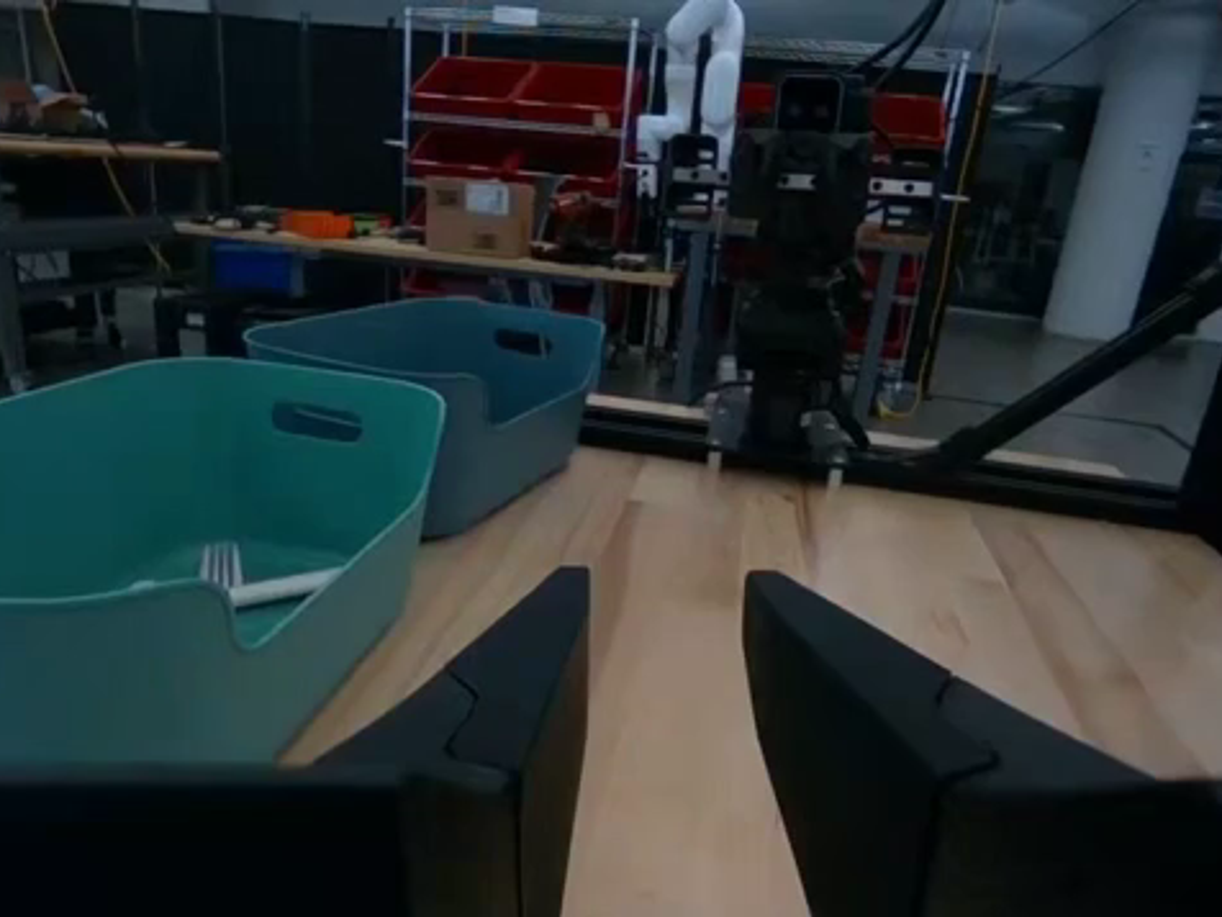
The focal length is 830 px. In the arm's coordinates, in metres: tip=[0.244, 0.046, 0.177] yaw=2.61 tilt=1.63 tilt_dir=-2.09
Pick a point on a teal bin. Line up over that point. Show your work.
Teal bin: pixel (11, 633)
Going straight down, the gripper lands: below the picture
Gap right in the picture ≈ -0.174 m
Gap up in the picture ≈ 0.110 m
Picture right, in the arm's axes = (cos(yaw), sin(yaw)) = (cos(2.61), sin(2.61)) = (-0.862, 0.507)
Picture up, in the arm's axes = (-sin(yaw), cos(yaw)) = (-0.507, -0.862)
Move = gap right × picture right + gap up × picture up = -0.174 × (-0.862, 0.507) + 0.110 × (-0.507, -0.862) = (0.094, -0.183) m
New position = tip + move = (0.244, 0.046) + (0.094, -0.183) = (0.338, -0.137) m
Distance to move = √(0.094² + (-0.183)²) = 0.206 m
Lined up before the move (within 0.02 m)? 0.206 ≥ 0.02, so no
